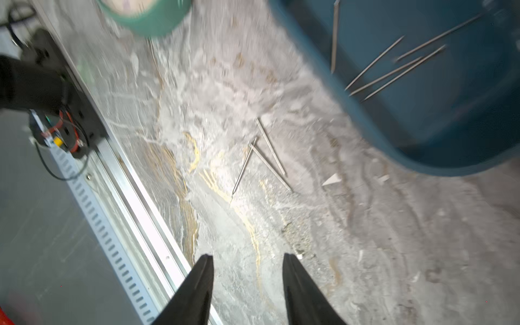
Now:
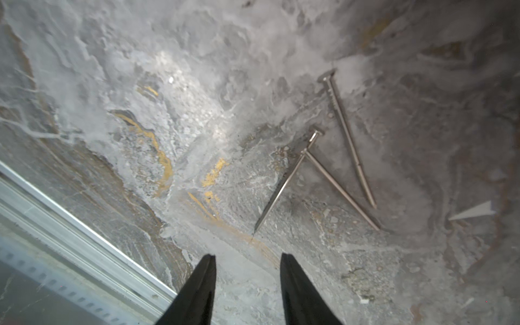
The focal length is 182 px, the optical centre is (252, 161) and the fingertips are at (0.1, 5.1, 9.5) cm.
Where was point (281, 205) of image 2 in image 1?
[245, 177]
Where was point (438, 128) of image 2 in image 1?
[300, 138]
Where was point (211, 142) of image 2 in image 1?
[217, 144]
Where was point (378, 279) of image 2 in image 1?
[302, 232]
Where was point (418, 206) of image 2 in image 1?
[306, 177]
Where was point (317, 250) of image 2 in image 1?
[265, 208]
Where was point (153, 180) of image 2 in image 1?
[190, 163]
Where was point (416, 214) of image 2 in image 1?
[307, 182]
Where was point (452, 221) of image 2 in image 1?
[324, 186]
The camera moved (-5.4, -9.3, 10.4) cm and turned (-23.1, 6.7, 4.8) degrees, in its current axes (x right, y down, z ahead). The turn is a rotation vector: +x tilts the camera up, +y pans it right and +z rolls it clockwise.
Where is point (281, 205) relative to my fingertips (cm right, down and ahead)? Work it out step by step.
Same point in image 1: (245, 177)
Lens distortion: small
Without the rotation = (245, 177) rotated by (23.1, -6.7, -4.8) degrees = (221, 103)
Parallax in y = 103 - 205 = -102 px
Pixels from centre = 103 - 161 = -58 px
Depth = (focal length * move down - pixels from centre * move ahead) / parallax = (182 * (-9.3) - (-58) * 10.4) / (-102) = (-1692.6 - (-603.2)) / (-102) = -1089.4 / (-102) = 10.7 cm
Right of the camera: about 1.7 cm
Down from the camera: about 2.4 cm
Offset = (right, down, depth) - fingertips = (1.7, 2.4, 10.7) - (0.1, 5.1, 9.5) = (1.6, -2.7, 1.2) cm
Is that point where the fingertips would close? no
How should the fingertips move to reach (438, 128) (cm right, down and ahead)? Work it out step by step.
Same point in image 1: (300, 138)
Lens distortion: small
Without the rotation = (300, 138) rotated by (23.1, -6.7, -4.8) degrees = (277, 53)
Parallax in x = 277 - 438 = -161 px
Pixels from centre = 277 - 252 = 25 px
Depth = (focal length * move right - pixels from centre * move ahead) / parallax = (182 * (-5.4) - 25 * 10.4) / (-161) = (-982.8 - 260) / (-161) = -1242.8 / (-161) = 7.7 cm
Right of the camera = (x - centre x) * depth / focal length = (438 - 252) * 7.7 / 182 = 7.9 cm
Down from the camera = (y - centre y) * depth / focal length = (128 - 161) * 7.7 / 182 = -1.4 cm
Offset = (right, down, depth) - fingertips = (7.9, -1.4, 7.7) - (0.1, 5.1, 9.5) = (7.8, -6.5, -1.8) cm
Is that point where the fingertips would close? no
